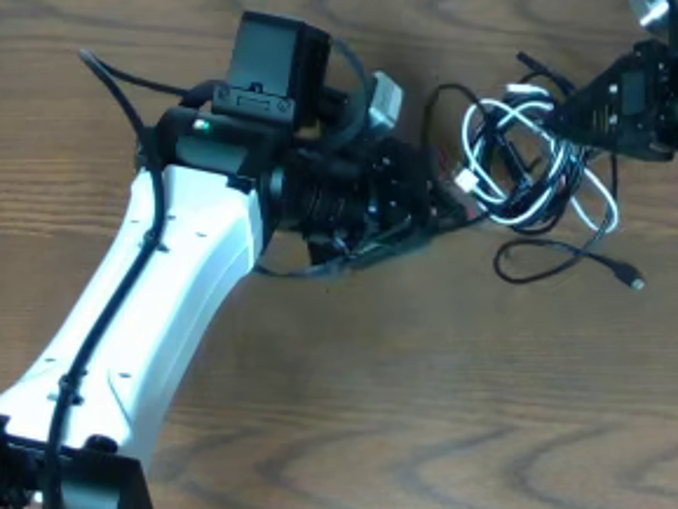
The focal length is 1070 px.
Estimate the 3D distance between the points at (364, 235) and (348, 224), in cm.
2.1
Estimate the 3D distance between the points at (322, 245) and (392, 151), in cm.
9.0
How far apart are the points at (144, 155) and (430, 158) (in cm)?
22.3
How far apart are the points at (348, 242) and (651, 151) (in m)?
0.210
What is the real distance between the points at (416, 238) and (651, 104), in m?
0.176
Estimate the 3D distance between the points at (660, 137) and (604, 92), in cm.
7.9
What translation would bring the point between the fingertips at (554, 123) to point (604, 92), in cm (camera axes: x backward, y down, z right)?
3.1, -1.6, 3.0
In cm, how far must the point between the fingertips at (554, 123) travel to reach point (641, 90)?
8.1
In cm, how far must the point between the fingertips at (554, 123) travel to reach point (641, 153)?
8.5
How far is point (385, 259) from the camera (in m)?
0.783
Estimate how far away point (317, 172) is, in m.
0.679
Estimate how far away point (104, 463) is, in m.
0.436
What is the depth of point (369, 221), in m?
0.714
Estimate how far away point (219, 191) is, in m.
0.552
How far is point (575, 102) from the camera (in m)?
0.747
